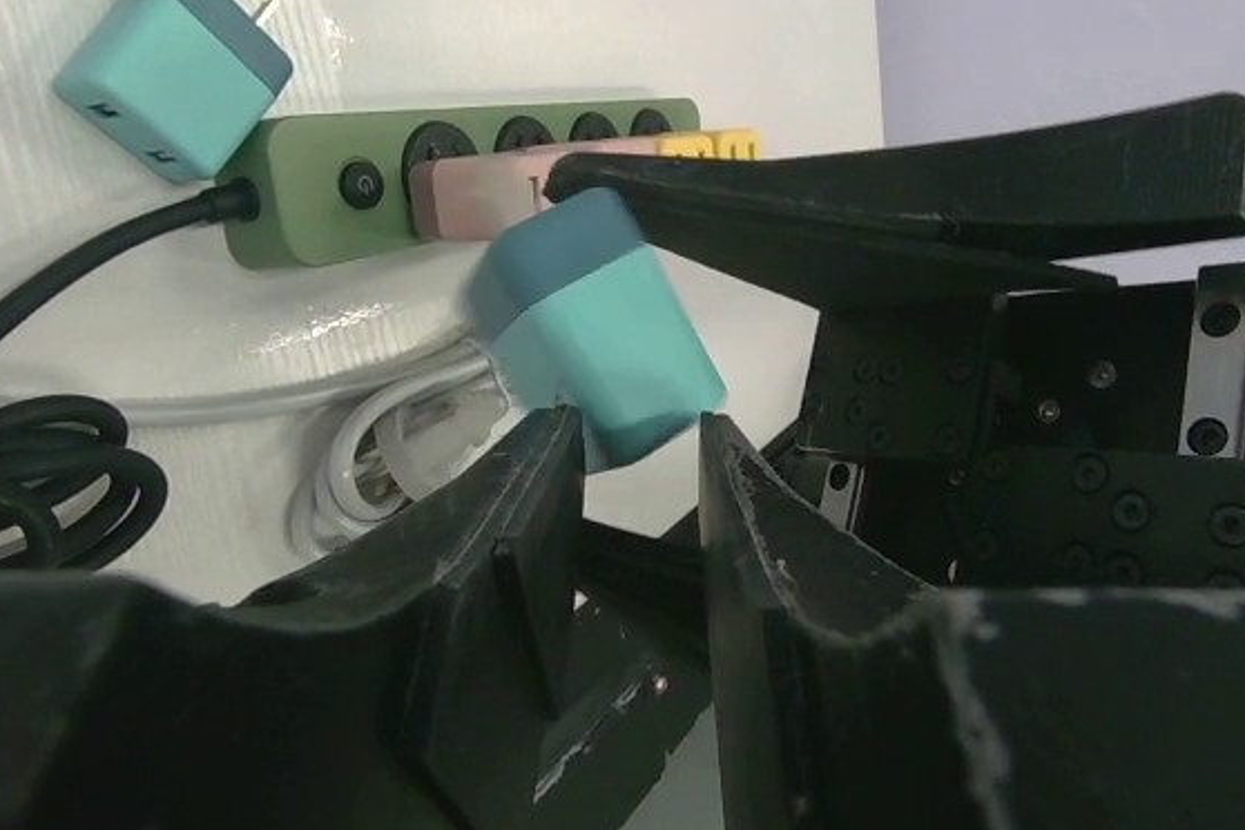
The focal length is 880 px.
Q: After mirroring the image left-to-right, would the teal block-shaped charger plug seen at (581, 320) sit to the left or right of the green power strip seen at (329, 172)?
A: left
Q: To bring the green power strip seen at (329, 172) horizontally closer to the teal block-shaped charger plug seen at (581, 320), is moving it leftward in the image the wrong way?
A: yes
